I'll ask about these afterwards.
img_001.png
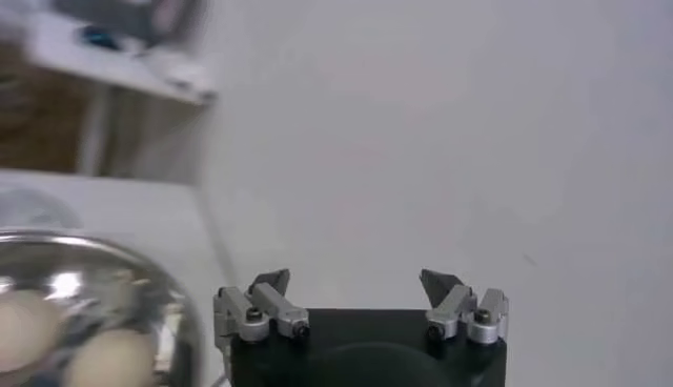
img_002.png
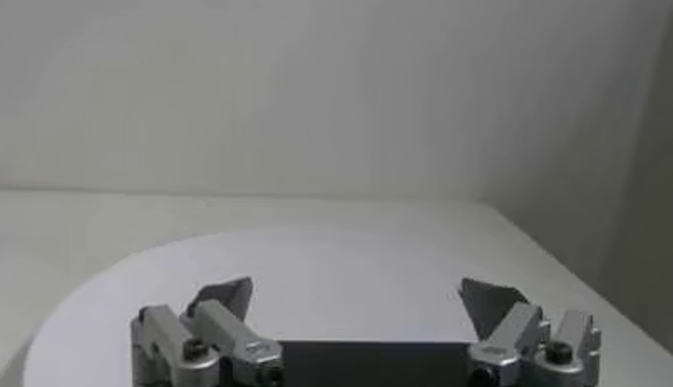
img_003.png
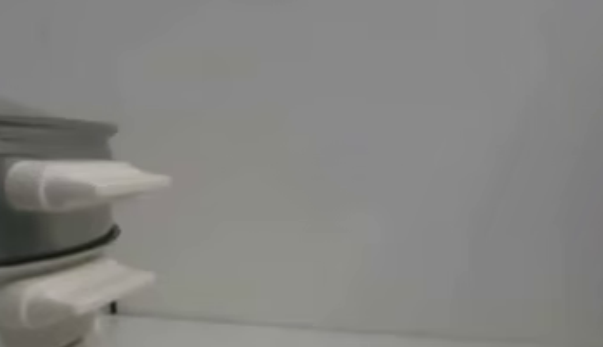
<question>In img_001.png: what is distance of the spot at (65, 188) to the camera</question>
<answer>27.7 in.</answer>
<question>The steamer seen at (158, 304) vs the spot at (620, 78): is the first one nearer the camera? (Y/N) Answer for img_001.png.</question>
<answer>N.</answer>
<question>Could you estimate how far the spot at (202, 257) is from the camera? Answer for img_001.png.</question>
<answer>28.9 in.</answer>
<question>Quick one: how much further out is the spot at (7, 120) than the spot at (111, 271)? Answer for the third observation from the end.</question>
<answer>40.4 in.</answer>
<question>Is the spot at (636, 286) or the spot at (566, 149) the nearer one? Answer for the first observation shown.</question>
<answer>The spot at (636, 286).</answer>
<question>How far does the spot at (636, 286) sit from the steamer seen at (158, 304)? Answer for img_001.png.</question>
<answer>17.0 in.</answer>
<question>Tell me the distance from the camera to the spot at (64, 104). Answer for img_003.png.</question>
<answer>27.4 in.</answer>
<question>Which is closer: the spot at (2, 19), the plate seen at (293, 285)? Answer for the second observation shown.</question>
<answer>The plate seen at (293, 285).</answer>
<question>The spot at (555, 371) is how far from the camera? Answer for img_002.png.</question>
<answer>5.8 in.</answer>
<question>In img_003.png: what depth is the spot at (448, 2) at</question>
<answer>24.4 in.</answer>
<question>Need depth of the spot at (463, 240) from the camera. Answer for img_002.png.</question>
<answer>22.5 in.</answer>
